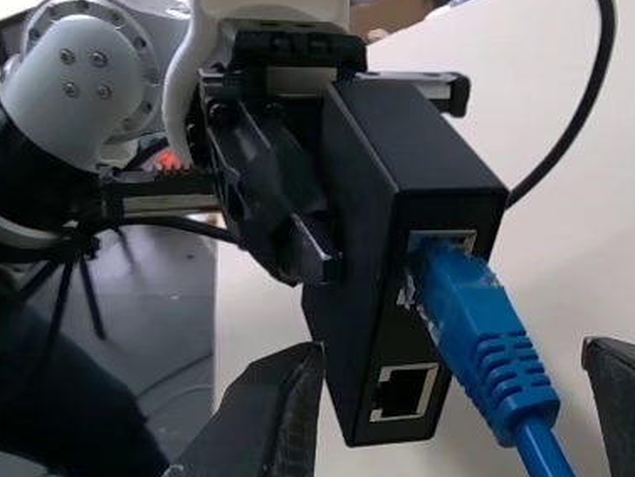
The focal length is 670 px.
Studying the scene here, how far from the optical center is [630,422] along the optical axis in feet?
0.265

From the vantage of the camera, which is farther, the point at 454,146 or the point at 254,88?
the point at 254,88

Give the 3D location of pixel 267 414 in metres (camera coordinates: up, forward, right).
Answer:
(-0.021, 0.077, -0.006)

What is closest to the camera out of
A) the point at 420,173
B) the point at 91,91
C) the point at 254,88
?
the point at 420,173

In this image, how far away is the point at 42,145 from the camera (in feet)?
0.860

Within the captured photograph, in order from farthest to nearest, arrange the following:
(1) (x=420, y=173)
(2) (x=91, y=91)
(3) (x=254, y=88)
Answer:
(2) (x=91, y=91) → (3) (x=254, y=88) → (1) (x=420, y=173)

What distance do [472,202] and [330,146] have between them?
3.8 cm

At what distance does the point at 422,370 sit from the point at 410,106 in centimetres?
5.2

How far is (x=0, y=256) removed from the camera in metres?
0.291

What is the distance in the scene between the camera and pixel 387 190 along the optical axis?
10.7 cm

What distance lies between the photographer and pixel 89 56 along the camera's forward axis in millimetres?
245

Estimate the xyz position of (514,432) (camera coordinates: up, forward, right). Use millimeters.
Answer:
(-24, 78, 24)

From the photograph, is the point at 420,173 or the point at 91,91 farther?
the point at 91,91

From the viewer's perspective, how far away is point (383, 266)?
11.0 centimetres

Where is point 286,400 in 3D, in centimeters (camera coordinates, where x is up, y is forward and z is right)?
(-2.1, 8.5, -0.4)

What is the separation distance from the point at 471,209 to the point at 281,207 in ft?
0.133

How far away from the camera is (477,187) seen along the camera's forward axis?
10.7cm

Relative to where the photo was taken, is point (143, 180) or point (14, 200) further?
point (14, 200)

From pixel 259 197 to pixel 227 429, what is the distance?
7.1 centimetres

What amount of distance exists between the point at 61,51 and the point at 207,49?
78 millimetres

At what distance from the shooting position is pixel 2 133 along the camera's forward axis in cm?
26.5

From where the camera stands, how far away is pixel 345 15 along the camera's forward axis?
19.5 centimetres
